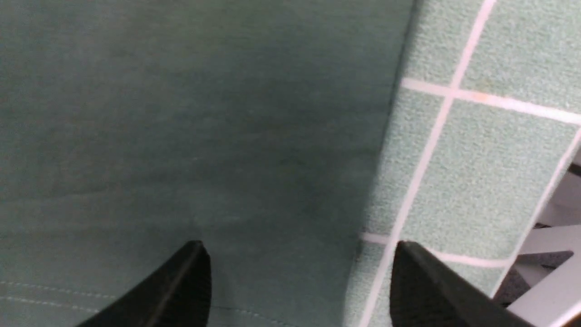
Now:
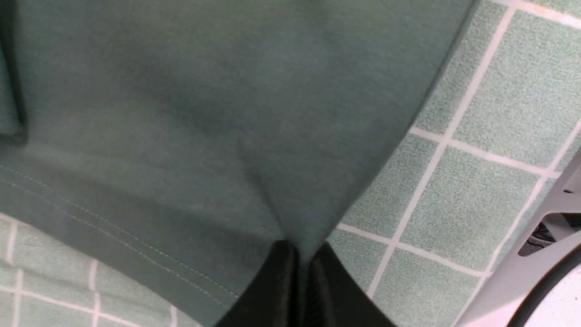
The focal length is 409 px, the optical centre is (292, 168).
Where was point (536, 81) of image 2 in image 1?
[485, 174]
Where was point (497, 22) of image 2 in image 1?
[431, 116]
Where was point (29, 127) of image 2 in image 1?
out of view
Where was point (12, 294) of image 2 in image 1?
out of view
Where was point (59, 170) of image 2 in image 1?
out of view
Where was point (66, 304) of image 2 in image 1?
out of view
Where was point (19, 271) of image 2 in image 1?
out of view
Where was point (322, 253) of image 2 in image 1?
on the gripper
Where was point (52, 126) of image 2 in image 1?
out of view
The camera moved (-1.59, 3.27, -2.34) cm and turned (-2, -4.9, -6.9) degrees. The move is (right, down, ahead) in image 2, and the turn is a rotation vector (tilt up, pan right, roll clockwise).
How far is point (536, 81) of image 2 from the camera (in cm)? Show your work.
Match in image 1: (485, 174)
Lens distortion: small
Corrected for the turn = (485, 174) rotated by (2, 4.9, 6.9) degrees = (528, 186)
Disparity in y = 186 - 81 = 105 px
Pixels from centre = 186 - 168 = 18 px
Depth = (focal length * move down - pixels from centre * move ahead) / disparity = (409 * 3.27 - 18 * (-2.34)) / 105 = (1337.43 - (-42.12)) / 105 = 1379.55 / 105 = 13.1 cm
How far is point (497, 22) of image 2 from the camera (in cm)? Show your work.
Match in image 1: (431, 116)
Lens distortion: small
Corrected for the turn = (431, 116) rotated by (2, 4.9, 6.9) degrees = (478, 119)
Disparity in y = 119 - 22 = 97 px
Pixels from centre = 119 - 168 = -49 px
Depth = (focal length * move down - pixels from centre * move ahead) / disparity = (409 * 3.27 - (-49) * (-2.34)) / 97 = (1337.43 - 114.66) / 97 = 1222.77 / 97 = 12.6 cm
